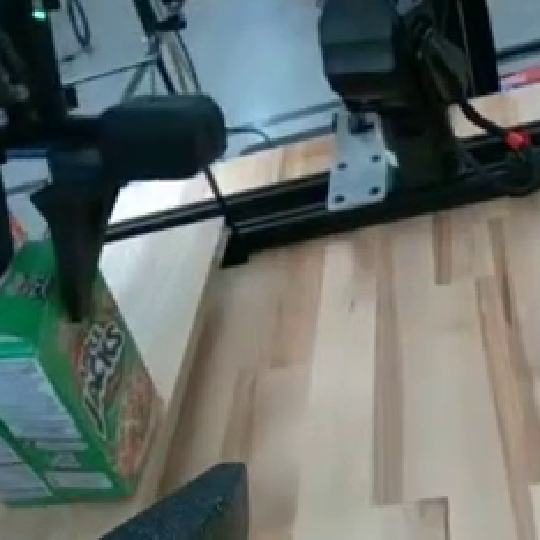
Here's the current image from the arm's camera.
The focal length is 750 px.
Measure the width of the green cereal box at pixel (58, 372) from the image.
around 0.081 m
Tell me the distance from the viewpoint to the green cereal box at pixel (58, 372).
around 0.355 m
